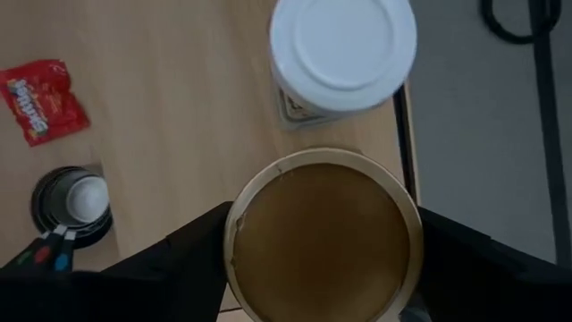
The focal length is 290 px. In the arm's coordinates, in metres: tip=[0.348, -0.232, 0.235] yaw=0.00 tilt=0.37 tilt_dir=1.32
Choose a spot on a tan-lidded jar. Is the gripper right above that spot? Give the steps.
Tan-lidded jar: at (323, 237)
Spot straight below the gripper: (317, 211)
Offset right in the picture: about -0.003 m
Offset up in the picture: about -0.003 m
Picture right, in the arm's axes = (cos(yaw), sin(yaw)) = (cos(0.00), sin(0.00)) = (1.000, 0.000)
Picture up, in the arm's axes = (-sin(yaw), cos(yaw)) = (0.000, 1.000)
Move = offset right * picture right + offset up * picture up = -0.003 * (1.000, 0.000) + (-0.003) * (0.000, 1.000) = (-0.003, -0.003) m
Goal = tip + move = (0.348, -0.232) + (-0.003, -0.003) = (0.345, -0.235) m
Distance to move = sqrt((-0.003)^2 + (-0.003)^2) = 0.004 m
Lined up (within 0.02 m)? 0.004 < 0.02, so yes
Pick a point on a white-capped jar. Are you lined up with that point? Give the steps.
White-capped jar: at (342, 49)
Spot straight below the gripper: (317, 211)
Offset right in the picture: about 0.003 m
Offset up in the picture: about 0.052 m
Picture right, in the arm's axes = (cos(yaw), sin(yaw)) = (cos(0.00), sin(0.00)) = (1.000, 0.000)
Picture up, in the arm's axes = (-sin(yaw), cos(yaw)) = (0.000, 1.000)
Move = offset right * picture right + offset up * picture up = 0.003 * (1.000, 0.000) + 0.052 * (0.000, 1.000) = (0.003, 0.052) m
Goal = tip + move = (0.348, -0.232) + (0.003, 0.052) = (0.351, -0.180) m
Distance to move = sqrt(0.003^2 + 0.052^2) = 0.052 m
Lined up (within 0.02 m)? 0.052 >= 0.02, so no
